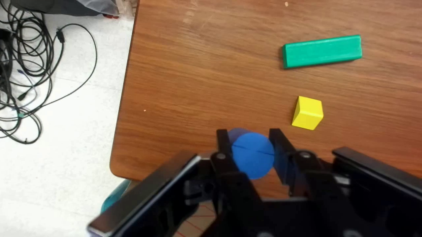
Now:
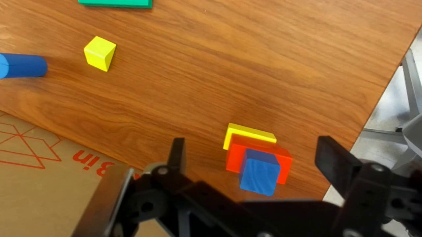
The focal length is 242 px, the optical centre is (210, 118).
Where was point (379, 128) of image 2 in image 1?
out of view
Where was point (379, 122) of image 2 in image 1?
out of view
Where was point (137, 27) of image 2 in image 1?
[341, 80]
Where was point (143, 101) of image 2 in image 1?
hidden
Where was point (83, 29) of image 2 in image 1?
[282, 92]
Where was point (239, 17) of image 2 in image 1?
out of view
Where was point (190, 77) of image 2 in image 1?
[402, 119]
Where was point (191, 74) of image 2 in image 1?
[403, 116]
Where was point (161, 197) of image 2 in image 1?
on the gripper
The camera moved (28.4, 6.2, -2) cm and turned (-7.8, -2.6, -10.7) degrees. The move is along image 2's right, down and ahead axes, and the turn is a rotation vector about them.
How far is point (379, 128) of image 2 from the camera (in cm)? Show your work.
Same point in image 1: out of view, so can't triangulate
Depth by eye ≈ 105.1 cm
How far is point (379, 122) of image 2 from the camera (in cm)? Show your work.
Same point in image 1: out of view, so can't triangulate
Depth by eye ≈ 104.6 cm
